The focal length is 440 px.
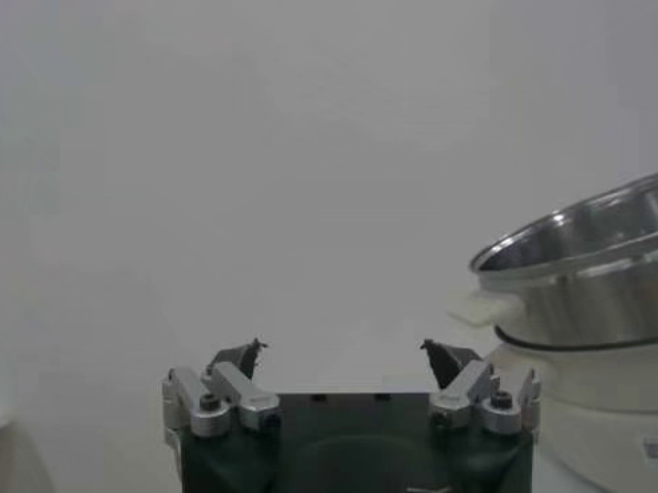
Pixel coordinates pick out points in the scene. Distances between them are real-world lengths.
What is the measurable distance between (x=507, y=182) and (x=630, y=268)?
16.79 inches

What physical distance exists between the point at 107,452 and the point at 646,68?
3.381 ft

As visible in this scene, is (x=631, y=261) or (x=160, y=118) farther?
(x=160, y=118)

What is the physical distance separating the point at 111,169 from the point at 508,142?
0.594m

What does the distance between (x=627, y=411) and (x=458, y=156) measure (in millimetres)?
446

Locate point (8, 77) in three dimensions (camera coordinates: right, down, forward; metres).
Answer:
(-0.432, -0.228, 0.580)

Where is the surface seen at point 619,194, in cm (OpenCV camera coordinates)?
(33.7, -6.0, 51.4)

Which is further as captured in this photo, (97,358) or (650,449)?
(97,358)

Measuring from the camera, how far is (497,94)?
68.7 cm

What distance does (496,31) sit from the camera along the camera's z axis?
2.222 ft

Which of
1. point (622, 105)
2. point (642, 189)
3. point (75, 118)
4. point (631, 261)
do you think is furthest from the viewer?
point (622, 105)

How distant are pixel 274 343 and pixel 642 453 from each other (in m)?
0.464

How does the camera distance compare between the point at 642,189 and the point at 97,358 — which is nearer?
the point at 642,189

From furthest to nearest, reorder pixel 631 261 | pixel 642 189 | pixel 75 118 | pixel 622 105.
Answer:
pixel 622 105
pixel 75 118
pixel 642 189
pixel 631 261

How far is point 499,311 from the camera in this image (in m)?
0.369

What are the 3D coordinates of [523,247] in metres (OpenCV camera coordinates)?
(0.229, 0.001, 0.524)

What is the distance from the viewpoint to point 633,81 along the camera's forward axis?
2.338 ft

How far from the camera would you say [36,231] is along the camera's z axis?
1.993ft

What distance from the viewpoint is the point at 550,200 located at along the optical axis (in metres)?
0.706

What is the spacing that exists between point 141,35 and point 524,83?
22.50 inches

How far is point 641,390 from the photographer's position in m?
0.309

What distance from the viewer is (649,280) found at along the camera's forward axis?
11.42 inches

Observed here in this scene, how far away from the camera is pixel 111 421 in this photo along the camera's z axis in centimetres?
64.2
